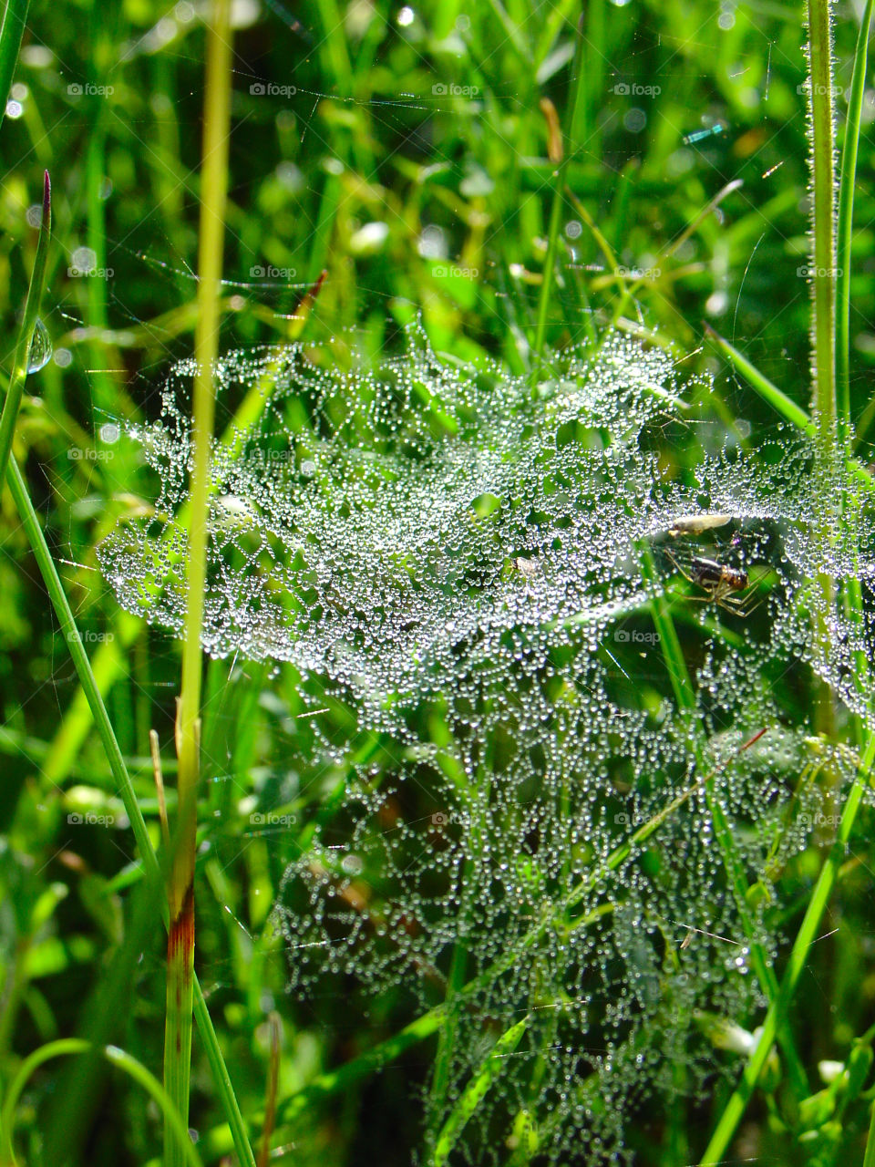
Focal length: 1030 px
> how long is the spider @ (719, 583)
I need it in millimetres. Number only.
15
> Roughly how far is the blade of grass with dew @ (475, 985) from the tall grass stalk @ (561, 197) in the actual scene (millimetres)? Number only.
113
